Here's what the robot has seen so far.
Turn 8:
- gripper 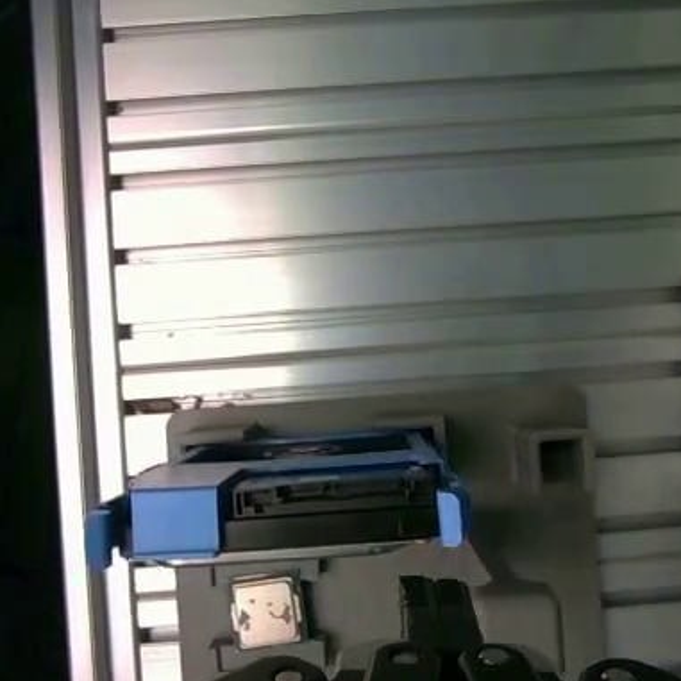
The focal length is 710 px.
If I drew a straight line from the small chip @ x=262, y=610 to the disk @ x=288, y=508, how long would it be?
About 6.2 inches.
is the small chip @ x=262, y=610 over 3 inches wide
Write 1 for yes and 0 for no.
0
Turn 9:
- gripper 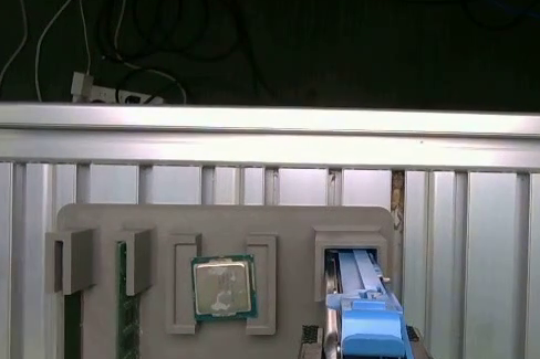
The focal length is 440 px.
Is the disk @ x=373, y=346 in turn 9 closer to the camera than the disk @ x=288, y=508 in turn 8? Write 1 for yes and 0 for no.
1
